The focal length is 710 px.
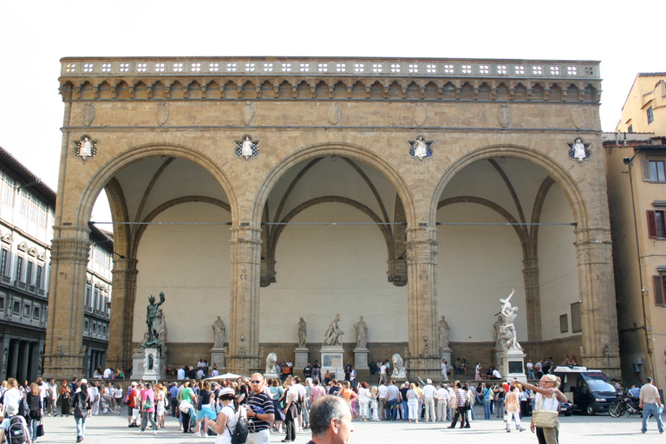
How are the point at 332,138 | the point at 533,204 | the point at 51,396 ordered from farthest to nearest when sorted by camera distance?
1. the point at 533,204
2. the point at 332,138
3. the point at 51,396

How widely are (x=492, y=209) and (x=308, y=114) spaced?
1194 cm

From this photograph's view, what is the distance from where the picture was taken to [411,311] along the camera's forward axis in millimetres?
26703

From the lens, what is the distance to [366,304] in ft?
113

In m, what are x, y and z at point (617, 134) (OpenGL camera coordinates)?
(13.39, 4.10, -33.25)

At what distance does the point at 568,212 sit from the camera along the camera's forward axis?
99.5ft

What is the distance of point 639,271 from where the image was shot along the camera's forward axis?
27.3m

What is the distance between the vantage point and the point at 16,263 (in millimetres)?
40750

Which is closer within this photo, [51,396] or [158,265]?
[51,396]

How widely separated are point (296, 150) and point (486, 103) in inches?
311

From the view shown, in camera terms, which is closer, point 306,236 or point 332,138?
point 332,138

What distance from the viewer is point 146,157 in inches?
1104

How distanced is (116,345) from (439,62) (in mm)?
19166

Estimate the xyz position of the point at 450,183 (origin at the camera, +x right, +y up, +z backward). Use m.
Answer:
(5.67, 1.86, -34.12)

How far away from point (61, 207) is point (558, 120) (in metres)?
19.8

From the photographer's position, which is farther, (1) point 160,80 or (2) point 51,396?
(1) point 160,80

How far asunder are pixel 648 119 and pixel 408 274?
18017 millimetres

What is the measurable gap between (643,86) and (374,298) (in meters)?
18.2

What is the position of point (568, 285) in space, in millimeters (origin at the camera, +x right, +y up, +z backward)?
(10139, -2745, -30469)

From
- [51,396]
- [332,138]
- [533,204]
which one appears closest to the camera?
[51,396]

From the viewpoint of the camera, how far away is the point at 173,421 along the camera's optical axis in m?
22.2

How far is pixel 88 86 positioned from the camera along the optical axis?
28.2m

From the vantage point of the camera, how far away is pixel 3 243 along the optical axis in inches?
1513
